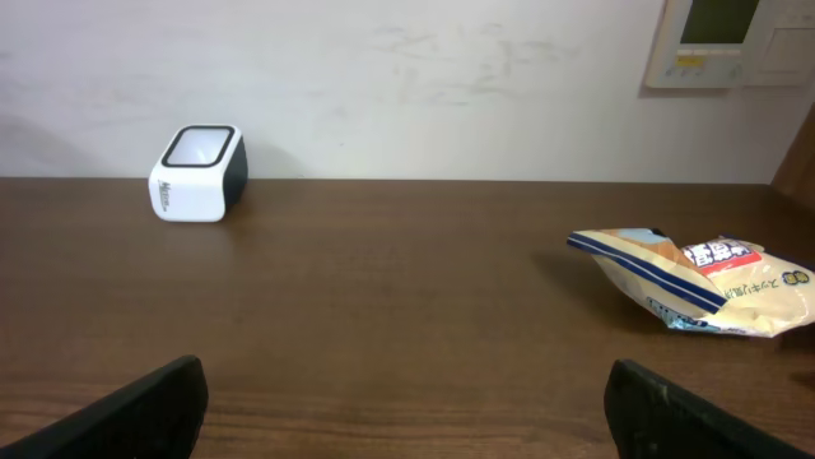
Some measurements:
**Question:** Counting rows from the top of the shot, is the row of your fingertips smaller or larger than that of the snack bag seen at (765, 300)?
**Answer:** The row number is larger for the fingertips.

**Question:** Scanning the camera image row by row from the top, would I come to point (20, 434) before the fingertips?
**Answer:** No.

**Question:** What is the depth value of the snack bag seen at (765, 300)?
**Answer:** Roughly 13.0 inches.

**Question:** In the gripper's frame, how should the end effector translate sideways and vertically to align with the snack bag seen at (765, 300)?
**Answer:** Go 11.5 inches to the right and 4.7 inches down.

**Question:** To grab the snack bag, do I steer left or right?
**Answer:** It's right for the snack bag.

